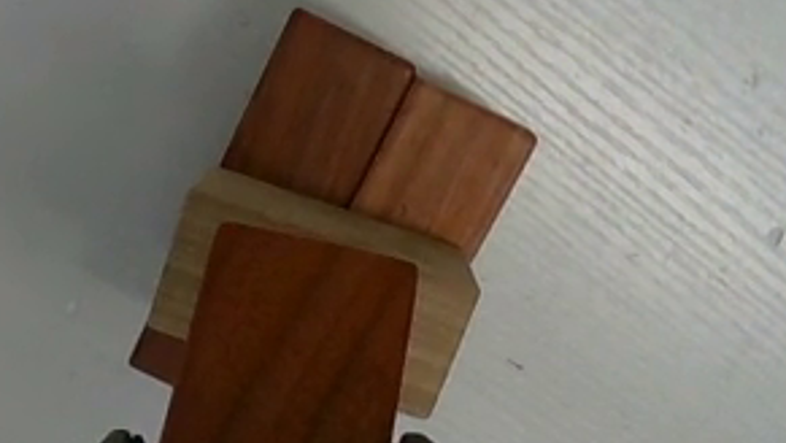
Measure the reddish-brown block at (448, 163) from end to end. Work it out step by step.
Actual span: about 2.9 cm
Endpoints: (415, 230), (477, 107)
Span in the image = sqrt((477 - 415)^2 + (230 - 107)^2) = 138 px
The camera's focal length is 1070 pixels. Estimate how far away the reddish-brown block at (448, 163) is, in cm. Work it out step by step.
Depth = focal length * actual span / span in the image = 1070 * 2.9 / 138 = 22.5 cm
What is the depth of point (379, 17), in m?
0.260
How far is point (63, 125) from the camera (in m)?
0.272
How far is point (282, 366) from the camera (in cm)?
14.4
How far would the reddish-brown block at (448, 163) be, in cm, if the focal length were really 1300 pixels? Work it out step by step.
Depth = focal length * actual span / span in the image = 1300 * 2.9 / 138 = 27.3 cm
